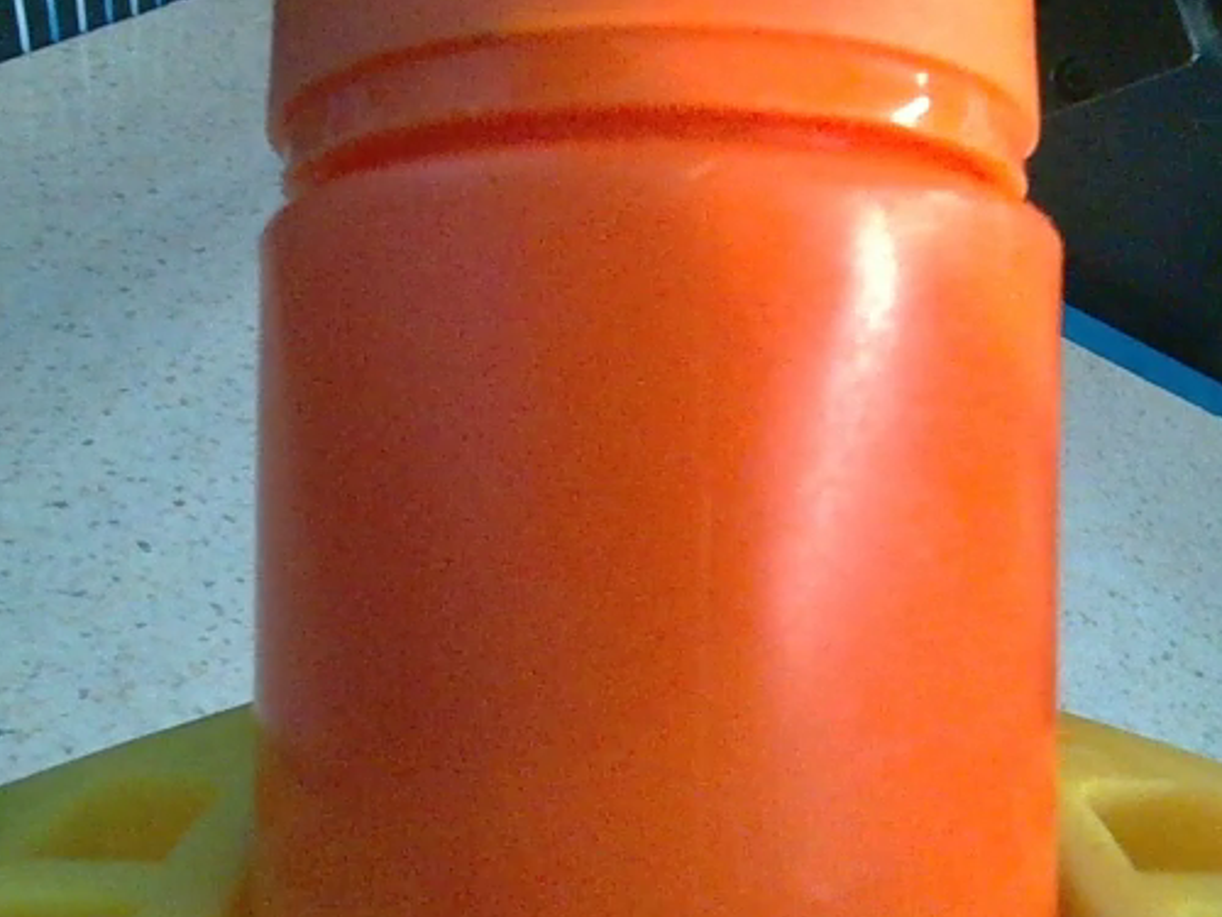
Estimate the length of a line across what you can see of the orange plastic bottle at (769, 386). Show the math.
Physical span ≈ 4.8 cm
Edge pixels: (265, 384), (1057, 388)
Span in pixels = √((1057 − 265)² + (388 − 384)²) = 792 px
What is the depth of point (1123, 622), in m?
0.44
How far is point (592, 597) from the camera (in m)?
0.05
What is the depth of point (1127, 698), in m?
0.41
